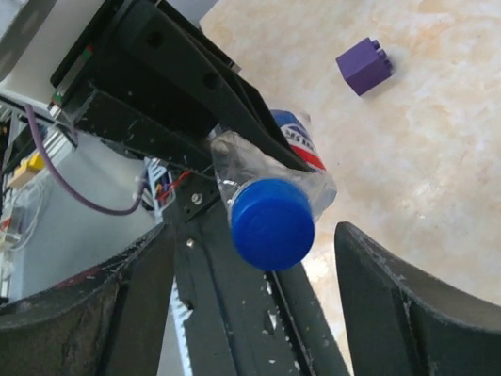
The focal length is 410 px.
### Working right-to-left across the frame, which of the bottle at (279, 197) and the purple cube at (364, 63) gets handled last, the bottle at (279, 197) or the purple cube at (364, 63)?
the bottle

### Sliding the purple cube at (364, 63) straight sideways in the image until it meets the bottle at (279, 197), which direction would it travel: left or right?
left

